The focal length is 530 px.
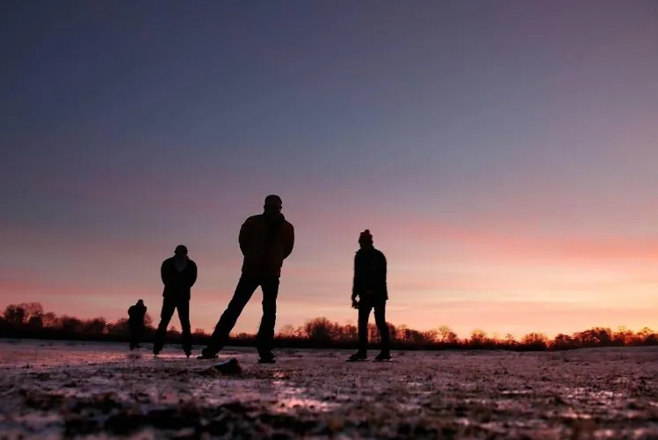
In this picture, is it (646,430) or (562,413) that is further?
(562,413)

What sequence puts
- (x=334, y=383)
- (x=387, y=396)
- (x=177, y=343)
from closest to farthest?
(x=387, y=396), (x=334, y=383), (x=177, y=343)

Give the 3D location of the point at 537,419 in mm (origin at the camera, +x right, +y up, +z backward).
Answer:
(1138, -1099, -2973)

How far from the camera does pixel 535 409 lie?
338 centimetres

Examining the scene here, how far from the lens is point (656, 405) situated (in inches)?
147

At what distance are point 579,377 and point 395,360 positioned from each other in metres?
5.20

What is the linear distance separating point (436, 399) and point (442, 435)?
1457 mm

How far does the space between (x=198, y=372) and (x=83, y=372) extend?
1177mm

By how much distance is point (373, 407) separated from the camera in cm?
323

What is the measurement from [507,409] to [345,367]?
4.82 m

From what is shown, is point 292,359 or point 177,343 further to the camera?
point 177,343

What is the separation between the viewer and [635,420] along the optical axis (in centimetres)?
302

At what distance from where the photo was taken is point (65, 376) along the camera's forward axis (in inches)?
187

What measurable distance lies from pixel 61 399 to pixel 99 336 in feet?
93.4

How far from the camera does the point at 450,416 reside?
9.80ft

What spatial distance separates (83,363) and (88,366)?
937 millimetres

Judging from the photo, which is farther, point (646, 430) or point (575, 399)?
point (575, 399)

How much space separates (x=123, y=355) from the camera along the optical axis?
1018cm

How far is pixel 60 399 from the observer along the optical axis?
3062mm

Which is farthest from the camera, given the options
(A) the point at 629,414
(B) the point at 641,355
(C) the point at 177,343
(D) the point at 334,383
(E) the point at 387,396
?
(C) the point at 177,343

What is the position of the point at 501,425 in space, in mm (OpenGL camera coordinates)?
(872, -1051, -2746)

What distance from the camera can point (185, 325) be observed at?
11898mm

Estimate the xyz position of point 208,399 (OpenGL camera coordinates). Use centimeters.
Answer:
(-76, -114, -328)
